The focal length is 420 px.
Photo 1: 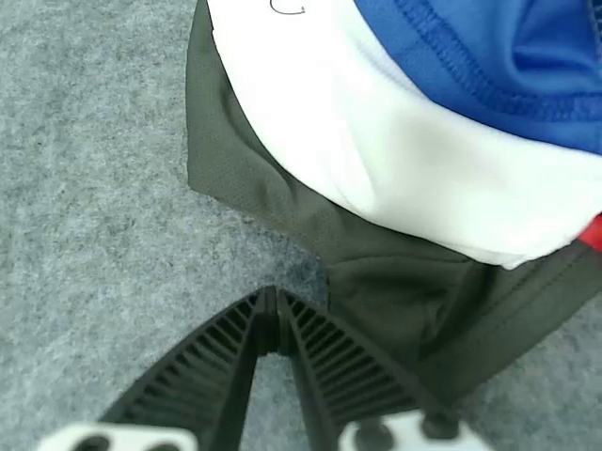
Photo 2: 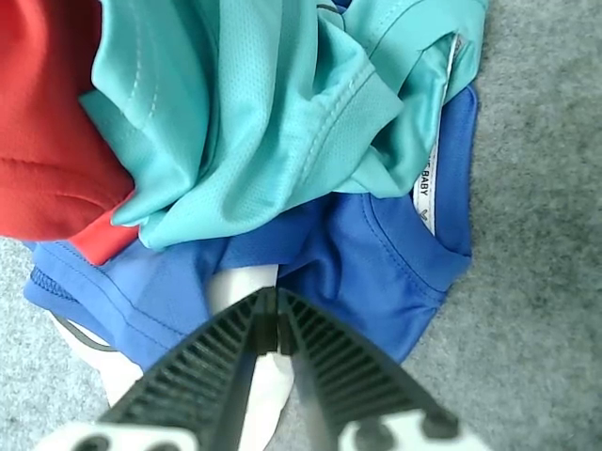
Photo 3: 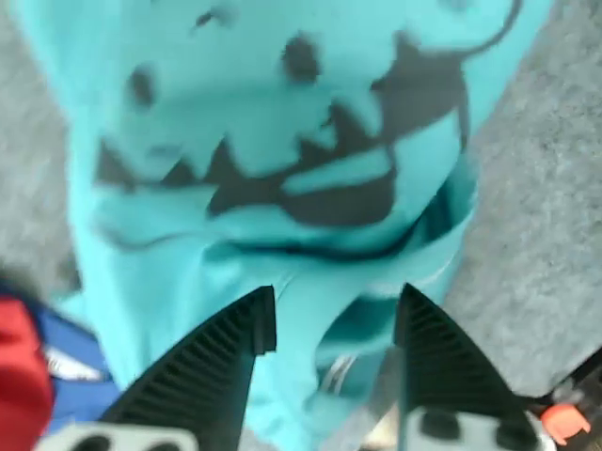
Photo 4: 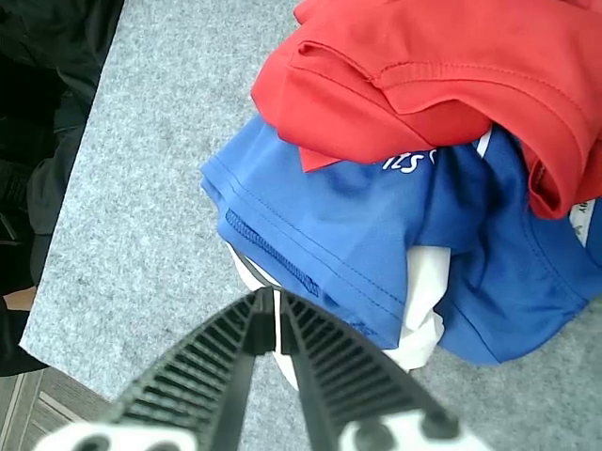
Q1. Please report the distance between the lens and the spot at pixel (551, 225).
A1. Somewhere near 0.244 m.

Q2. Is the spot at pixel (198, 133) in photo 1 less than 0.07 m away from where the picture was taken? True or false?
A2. false

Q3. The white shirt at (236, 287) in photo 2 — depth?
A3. It's roughly 0.165 m from the lens.

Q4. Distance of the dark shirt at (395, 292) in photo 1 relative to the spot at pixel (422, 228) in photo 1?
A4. I'd say 0.021 m.

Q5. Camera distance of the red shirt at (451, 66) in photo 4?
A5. About 0.200 m from the camera.

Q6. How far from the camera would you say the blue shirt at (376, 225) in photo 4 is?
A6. That's 0.202 m.

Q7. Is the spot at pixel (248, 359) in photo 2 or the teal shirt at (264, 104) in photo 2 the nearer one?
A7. The spot at pixel (248, 359) in photo 2 is in front.

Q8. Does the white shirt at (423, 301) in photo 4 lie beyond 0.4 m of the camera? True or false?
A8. false

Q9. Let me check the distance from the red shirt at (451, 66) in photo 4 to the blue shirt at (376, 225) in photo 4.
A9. Looks like 0.083 m.

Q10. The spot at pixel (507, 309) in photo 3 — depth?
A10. Close to 0.201 m.

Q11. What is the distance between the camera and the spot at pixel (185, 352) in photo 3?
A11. Roughly 0.098 m from the viewpoint.

